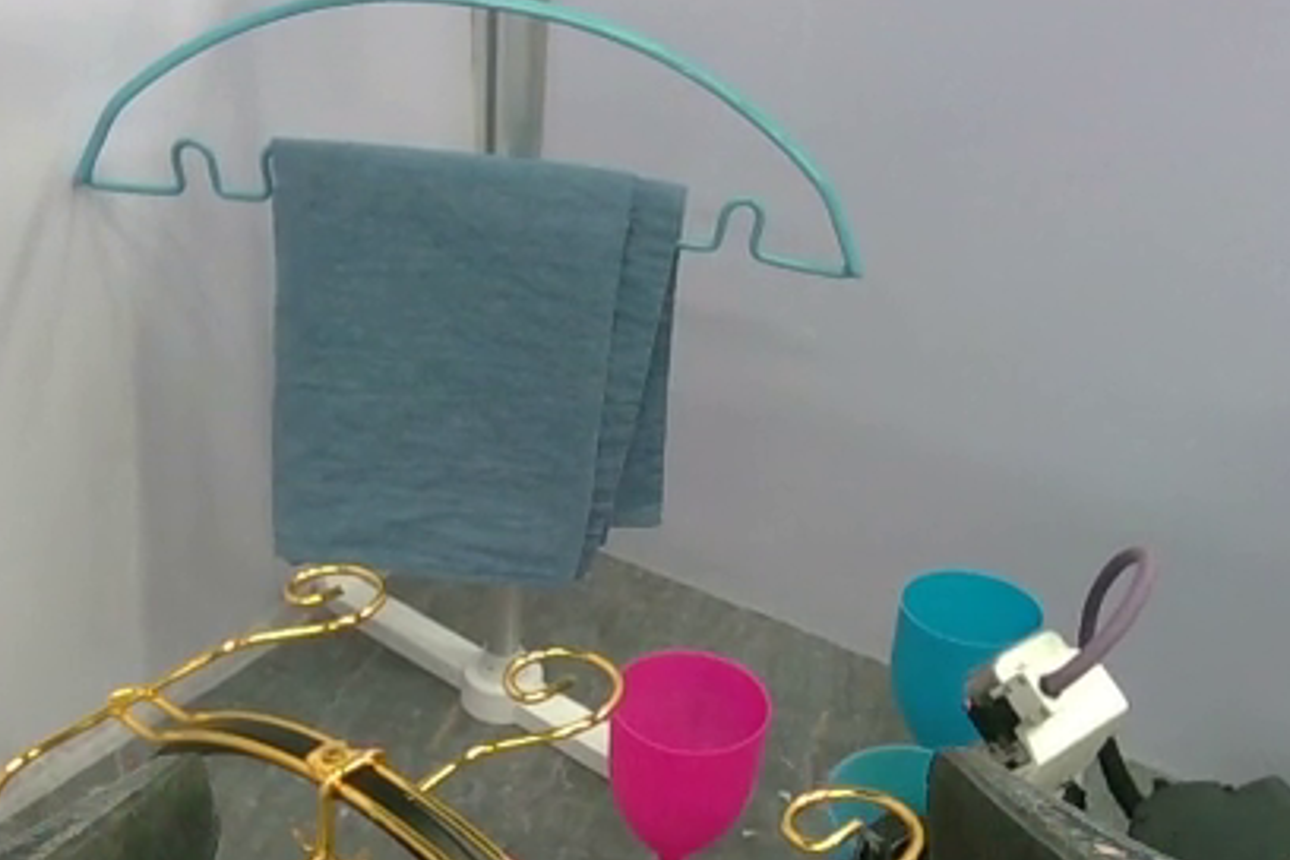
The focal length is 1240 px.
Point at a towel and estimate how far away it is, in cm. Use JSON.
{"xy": [475, 305], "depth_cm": 64.7}
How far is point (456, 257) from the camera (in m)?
0.637
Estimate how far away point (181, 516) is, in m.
0.812
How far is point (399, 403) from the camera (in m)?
0.676
